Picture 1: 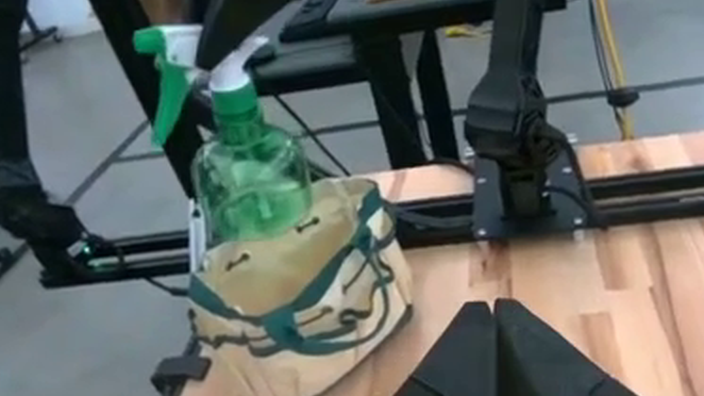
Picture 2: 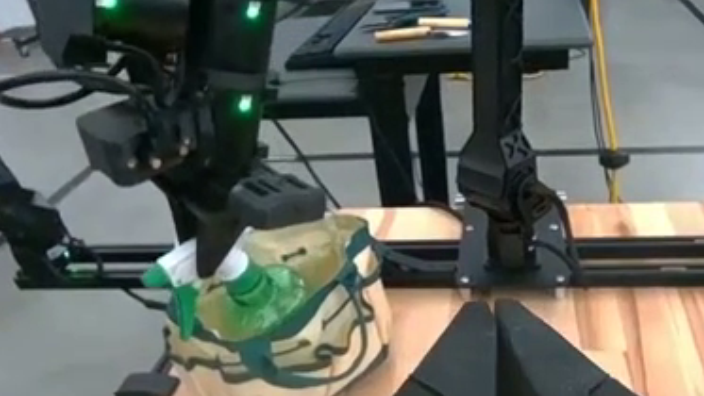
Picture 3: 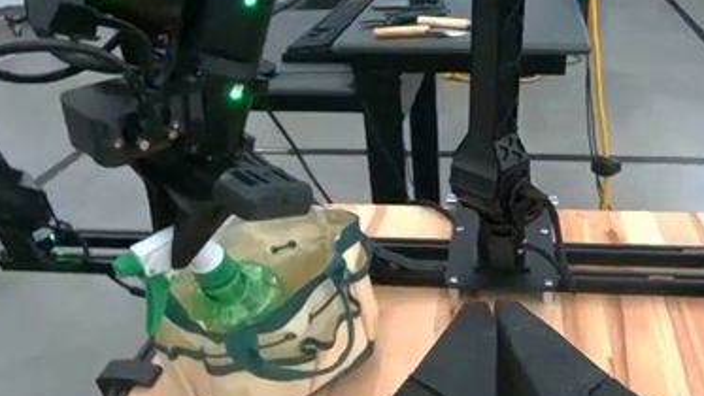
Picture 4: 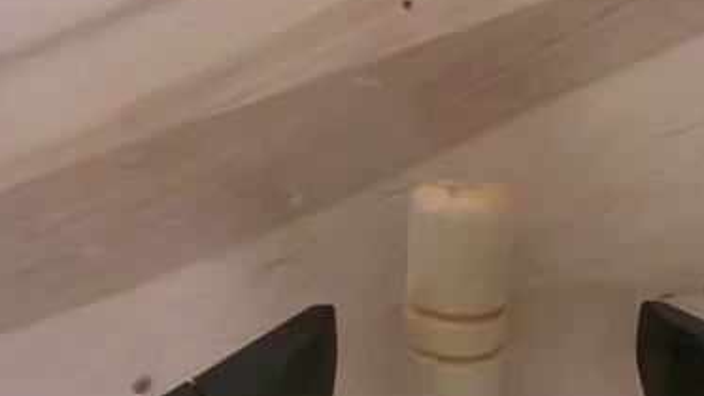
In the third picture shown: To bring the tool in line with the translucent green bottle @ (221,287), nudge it left.
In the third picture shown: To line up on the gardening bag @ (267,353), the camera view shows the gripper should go down.
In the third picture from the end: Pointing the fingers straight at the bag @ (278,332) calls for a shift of 13.3 centimetres to the left and 19.5 centimetres down.
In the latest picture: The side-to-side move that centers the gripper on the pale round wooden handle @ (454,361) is 0.7 centimetres to the left.
